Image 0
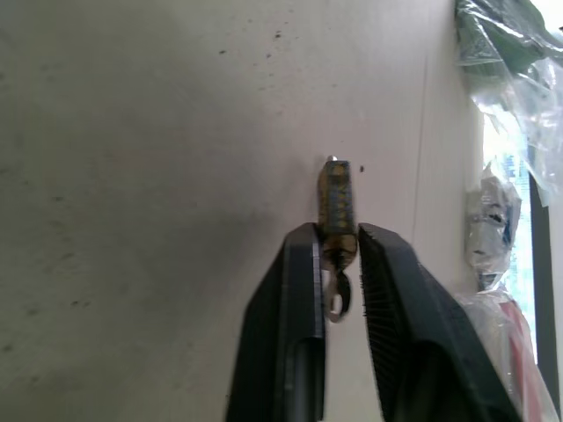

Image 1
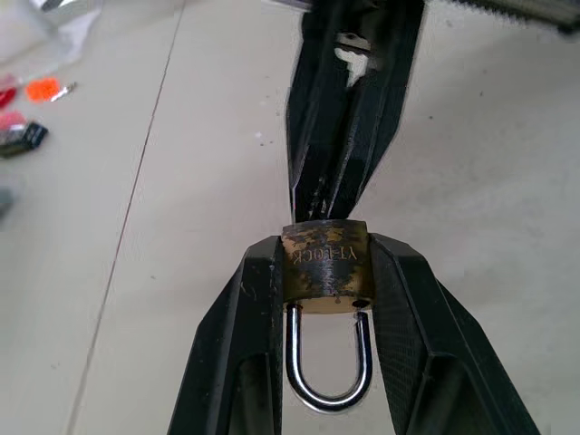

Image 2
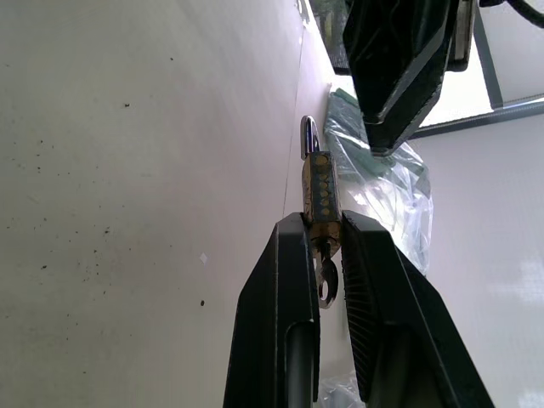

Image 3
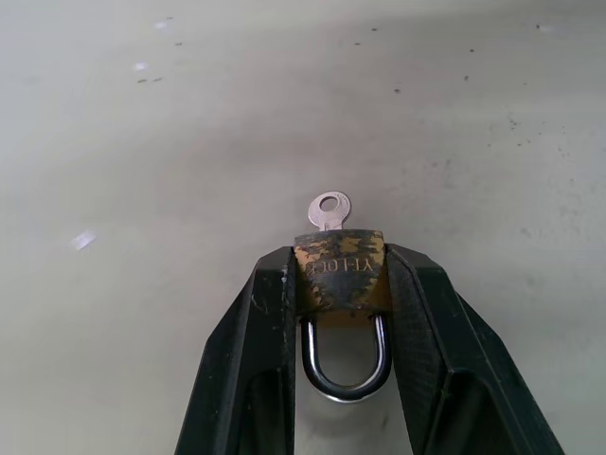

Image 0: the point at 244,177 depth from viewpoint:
11cm
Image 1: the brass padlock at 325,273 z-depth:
9cm
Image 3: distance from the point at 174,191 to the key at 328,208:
5cm
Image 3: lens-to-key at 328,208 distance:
11cm
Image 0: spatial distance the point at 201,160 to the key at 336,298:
6cm
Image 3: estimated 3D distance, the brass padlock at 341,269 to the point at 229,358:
3cm
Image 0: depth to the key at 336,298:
10cm
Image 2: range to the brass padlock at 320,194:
10cm
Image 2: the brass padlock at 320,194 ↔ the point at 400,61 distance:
4cm
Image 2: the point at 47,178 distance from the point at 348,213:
12cm
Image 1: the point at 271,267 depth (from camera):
8cm
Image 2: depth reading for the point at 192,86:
24cm
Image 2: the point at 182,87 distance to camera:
23cm
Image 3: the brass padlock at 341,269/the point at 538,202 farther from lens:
The point at 538,202
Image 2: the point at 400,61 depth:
9cm
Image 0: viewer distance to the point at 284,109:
13cm
